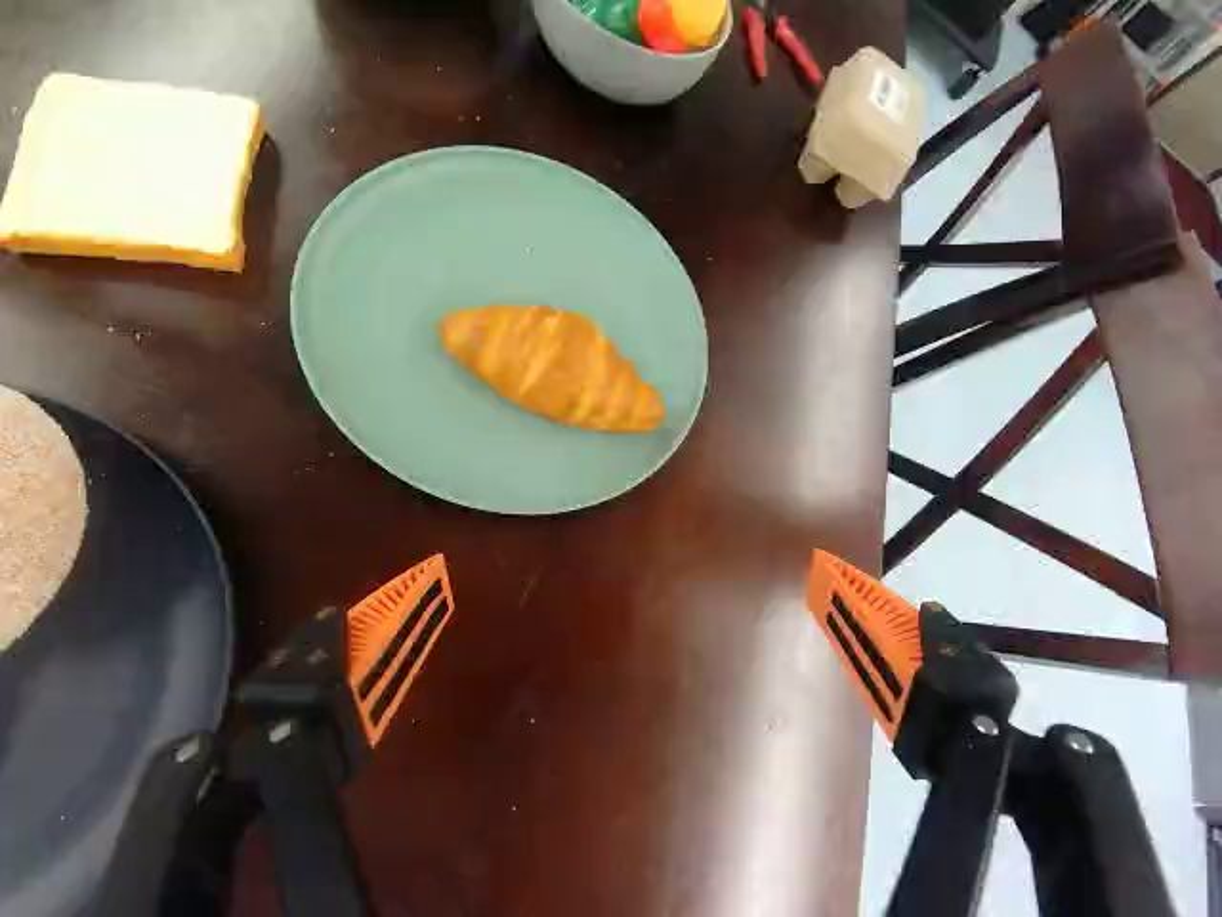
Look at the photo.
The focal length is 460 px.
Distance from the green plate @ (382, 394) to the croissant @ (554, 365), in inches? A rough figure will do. ~4 inches
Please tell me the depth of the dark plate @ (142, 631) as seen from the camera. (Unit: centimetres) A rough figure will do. The depth is 20 centimetres.
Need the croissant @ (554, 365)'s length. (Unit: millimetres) It comes to about 141 millimetres.
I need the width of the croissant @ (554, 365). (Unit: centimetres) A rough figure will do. Looks like 6 centimetres.
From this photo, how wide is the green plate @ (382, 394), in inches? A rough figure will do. 10 inches or so.
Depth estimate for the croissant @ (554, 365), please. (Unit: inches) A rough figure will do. Depth: 10 inches.
